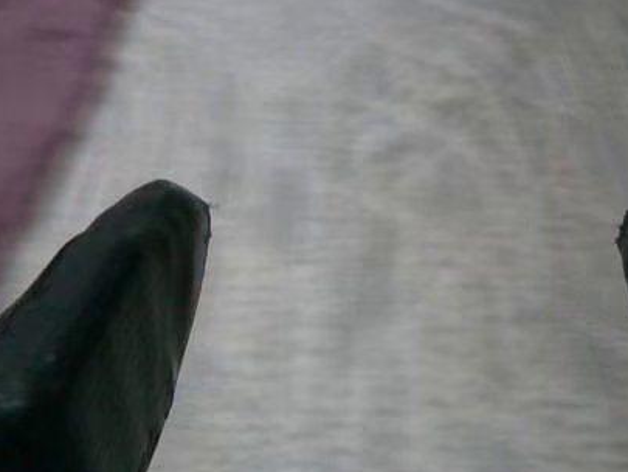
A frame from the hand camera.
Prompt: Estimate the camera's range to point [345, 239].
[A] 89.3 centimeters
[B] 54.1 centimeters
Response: [B] 54.1 centimeters

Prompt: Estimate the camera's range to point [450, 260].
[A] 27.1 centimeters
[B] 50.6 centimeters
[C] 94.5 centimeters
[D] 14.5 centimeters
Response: [B] 50.6 centimeters

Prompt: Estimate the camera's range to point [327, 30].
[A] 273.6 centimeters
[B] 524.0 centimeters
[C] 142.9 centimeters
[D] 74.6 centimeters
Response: [D] 74.6 centimeters

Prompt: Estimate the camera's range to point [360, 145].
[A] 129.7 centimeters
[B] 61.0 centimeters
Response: [B] 61.0 centimeters

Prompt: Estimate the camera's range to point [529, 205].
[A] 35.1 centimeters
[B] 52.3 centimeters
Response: [B] 52.3 centimeters

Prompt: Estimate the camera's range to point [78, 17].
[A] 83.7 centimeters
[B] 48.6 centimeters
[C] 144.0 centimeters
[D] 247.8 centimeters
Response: [A] 83.7 centimeters

